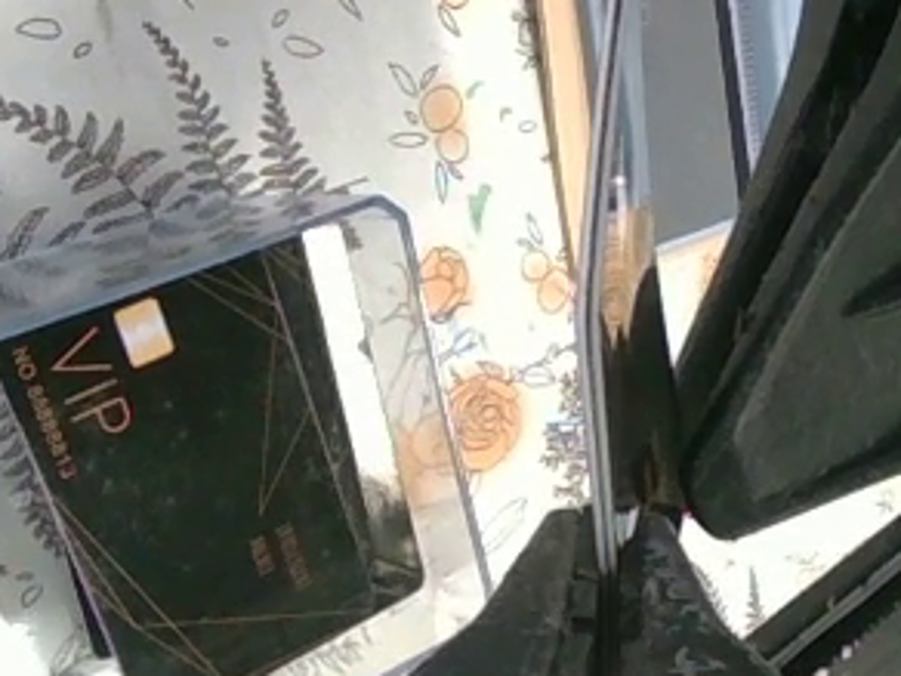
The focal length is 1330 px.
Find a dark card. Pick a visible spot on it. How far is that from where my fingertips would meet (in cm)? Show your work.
Where the fingertips would meet: at (603, 540), depth ≈ 14.9 cm
Dark card: at (177, 405), depth ≈ 24.7 cm
Forward = object depth − fingertip depth = 24.7 − 14.9 = 9.8 cm
Right of the fingertips ≈ -8.1 cm
Down from the fingertips ≈ -1.3 cm
Total distance = √(forward² + right² + down²) = √(9.8² + (-8.1)² + (-1.3)²) = 12.8 cm
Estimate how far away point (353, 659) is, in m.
0.327
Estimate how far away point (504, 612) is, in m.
0.109
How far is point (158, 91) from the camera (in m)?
0.283
